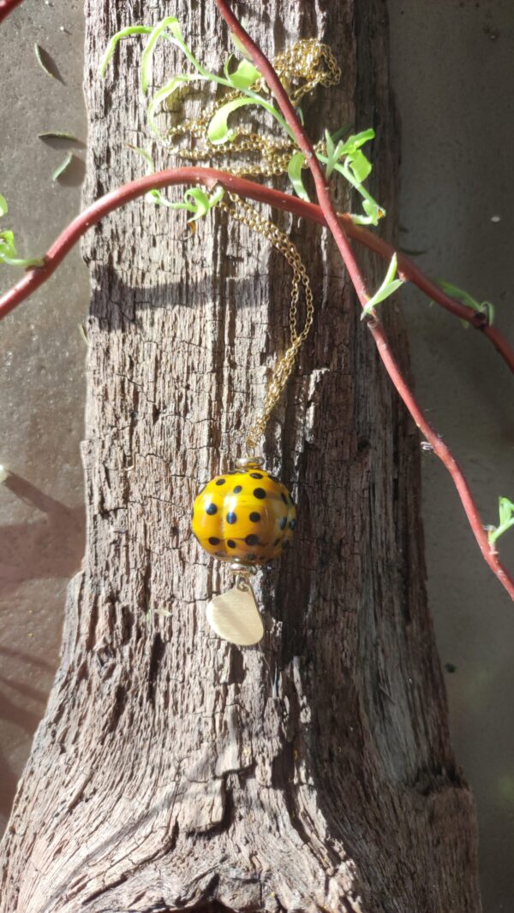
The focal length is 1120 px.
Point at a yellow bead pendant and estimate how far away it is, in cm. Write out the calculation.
Location: (244, 516)
Endpoints: (191, 525), (295, 507)
Size in the image = sqrt((295 - 191)^2 + (525 - 507)^2) = 106 px
Physical size: about 2.0 cm
Depth = focal length * physical size / size in the image = 1120 * 2.0 / 106 = 21.1 cm
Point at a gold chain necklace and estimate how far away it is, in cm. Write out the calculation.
Location: (253, 491)
Endpoints: (239, 642), (275, 57)
Size in the image = sqrt((275 - 239)^2 + (642 - 57)^2) = 586 px
Physical size: about 11.5 cm
Depth = focal length * physical size / size in the image = 1120 * 11.5 / 586 = 22.0 cm
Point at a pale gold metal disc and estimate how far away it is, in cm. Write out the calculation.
Location: (236, 616)
Endpoints: (219, 595), (256, 643)
Size in the image = sqrt((256 - 219)^2 + (643 - 595)^2) = 61 px
Physical size: about 1.2 cm
Depth = focal length * physical size / size in the image = 1120 * 1.2 / 61 = 22.0 cm
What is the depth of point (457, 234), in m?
0.296
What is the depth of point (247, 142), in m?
0.236
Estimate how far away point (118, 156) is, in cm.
24.1
